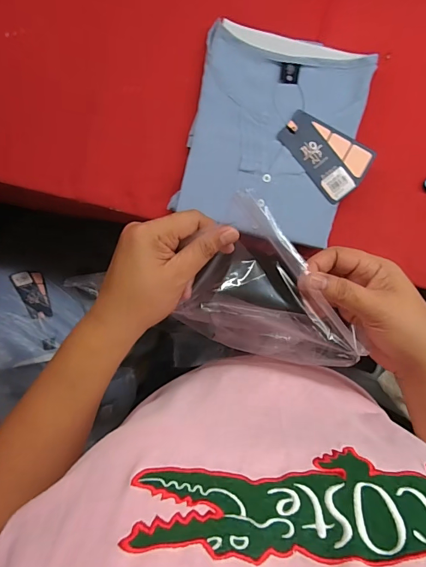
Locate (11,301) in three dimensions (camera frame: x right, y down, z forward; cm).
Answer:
(-42.9, 3.9, 84.7)

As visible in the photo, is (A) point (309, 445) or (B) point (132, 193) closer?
(A) point (309, 445)

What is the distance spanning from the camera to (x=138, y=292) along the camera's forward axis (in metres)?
0.322

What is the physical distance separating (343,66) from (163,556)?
21.80 inches

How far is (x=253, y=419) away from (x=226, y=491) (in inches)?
3.09

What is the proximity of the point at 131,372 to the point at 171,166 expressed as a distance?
0.597 metres

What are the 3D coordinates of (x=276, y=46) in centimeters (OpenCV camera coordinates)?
(8.4, -31.2, 51.1)

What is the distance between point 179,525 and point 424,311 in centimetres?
25.2

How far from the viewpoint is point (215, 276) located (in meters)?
0.358

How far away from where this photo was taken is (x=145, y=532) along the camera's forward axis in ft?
0.625

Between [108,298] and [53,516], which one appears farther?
[108,298]

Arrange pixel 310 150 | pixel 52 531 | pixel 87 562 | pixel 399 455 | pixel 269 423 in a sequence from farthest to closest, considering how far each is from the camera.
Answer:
1. pixel 310 150
2. pixel 269 423
3. pixel 399 455
4. pixel 52 531
5. pixel 87 562

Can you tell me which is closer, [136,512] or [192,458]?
[136,512]

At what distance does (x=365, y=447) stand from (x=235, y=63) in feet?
1.563

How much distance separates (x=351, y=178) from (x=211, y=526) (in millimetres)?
444

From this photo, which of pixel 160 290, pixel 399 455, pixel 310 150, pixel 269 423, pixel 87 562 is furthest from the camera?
pixel 310 150

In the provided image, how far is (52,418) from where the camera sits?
0.321m

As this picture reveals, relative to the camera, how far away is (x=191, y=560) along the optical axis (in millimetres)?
178

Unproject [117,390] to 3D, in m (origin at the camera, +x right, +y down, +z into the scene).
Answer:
(-0.229, 0.258, 0.940)

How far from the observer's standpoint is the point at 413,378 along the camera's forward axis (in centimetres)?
33.2

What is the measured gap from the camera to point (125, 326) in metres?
0.329

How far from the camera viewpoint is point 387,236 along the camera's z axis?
540 millimetres

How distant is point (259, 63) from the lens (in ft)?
1.669
